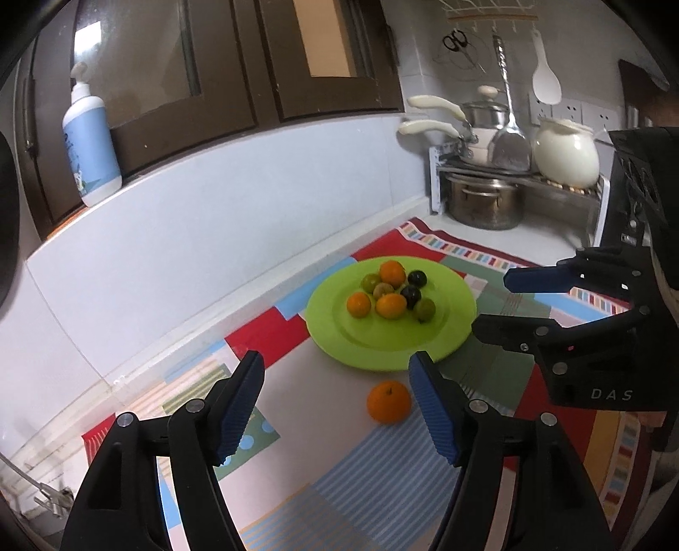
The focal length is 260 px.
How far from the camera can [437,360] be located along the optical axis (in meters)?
0.24

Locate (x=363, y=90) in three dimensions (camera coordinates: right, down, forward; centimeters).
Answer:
(5.6, -41.1, 42.6)

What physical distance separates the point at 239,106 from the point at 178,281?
0.27 metres

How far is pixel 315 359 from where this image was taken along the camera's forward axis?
0.968 feet

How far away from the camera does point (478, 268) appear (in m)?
0.38

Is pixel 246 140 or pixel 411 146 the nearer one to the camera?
pixel 246 140

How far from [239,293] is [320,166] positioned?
8.65 inches

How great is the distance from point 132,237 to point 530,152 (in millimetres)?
659

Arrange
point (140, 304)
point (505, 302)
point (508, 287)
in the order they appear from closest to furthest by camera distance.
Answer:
point (508, 287), point (140, 304), point (505, 302)

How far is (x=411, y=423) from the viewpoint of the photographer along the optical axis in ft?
0.68

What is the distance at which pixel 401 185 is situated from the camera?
0.50 metres

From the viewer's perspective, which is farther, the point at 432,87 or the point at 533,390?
the point at 432,87

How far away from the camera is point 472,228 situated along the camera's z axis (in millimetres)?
502

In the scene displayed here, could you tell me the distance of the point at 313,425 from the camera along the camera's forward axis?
0.738 feet

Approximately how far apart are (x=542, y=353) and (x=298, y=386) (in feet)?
0.78

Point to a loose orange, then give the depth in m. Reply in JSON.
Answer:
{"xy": [389, 402], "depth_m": 0.201}

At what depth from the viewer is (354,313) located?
32.2 cm

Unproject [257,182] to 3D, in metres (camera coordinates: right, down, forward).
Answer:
(-0.102, -0.135, 0.305)
